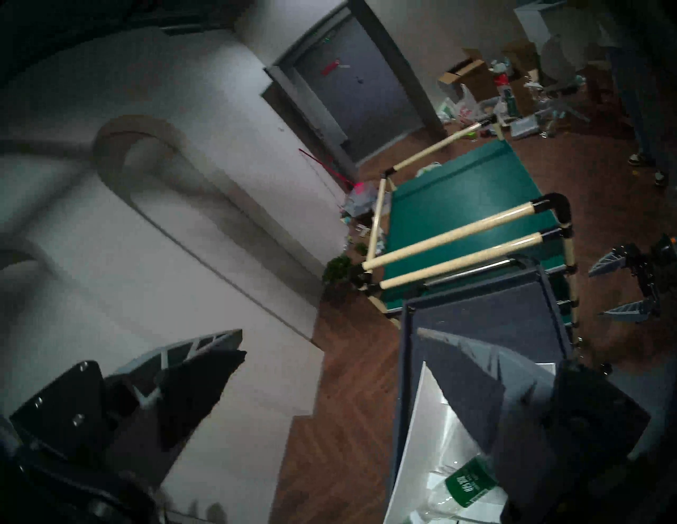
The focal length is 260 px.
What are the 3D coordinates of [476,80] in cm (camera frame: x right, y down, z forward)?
(178.7, -227.2, 284.0)

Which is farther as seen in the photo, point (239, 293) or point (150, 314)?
point (239, 293)

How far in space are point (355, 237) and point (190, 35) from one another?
3413 millimetres

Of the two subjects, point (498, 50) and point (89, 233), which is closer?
point (89, 233)

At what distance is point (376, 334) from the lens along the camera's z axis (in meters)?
1.924

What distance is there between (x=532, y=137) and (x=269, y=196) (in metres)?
2.539

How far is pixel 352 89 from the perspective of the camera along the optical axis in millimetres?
3993

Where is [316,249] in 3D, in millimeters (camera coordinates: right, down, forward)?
(-189, -109, 2602)

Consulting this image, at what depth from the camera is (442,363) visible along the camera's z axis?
0.096 m

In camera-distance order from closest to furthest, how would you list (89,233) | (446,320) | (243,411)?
(446,320), (89,233), (243,411)

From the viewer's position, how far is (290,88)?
3468mm

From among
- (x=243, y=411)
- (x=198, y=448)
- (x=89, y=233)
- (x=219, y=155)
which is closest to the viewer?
(x=89, y=233)

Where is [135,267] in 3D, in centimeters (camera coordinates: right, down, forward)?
(-105.0, 3.5, 124.0)

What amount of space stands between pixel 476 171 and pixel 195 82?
247.7 centimetres

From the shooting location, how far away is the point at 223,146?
83.45 inches

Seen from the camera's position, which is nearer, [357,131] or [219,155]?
[219,155]

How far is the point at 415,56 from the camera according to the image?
306.8cm

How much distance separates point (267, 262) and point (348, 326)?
0.910m

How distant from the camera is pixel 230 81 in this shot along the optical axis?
2989 mm

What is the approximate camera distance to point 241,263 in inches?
81.77

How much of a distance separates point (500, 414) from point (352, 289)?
7.912 ft

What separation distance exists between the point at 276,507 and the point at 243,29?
19.082 ft

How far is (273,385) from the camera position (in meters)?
1.627
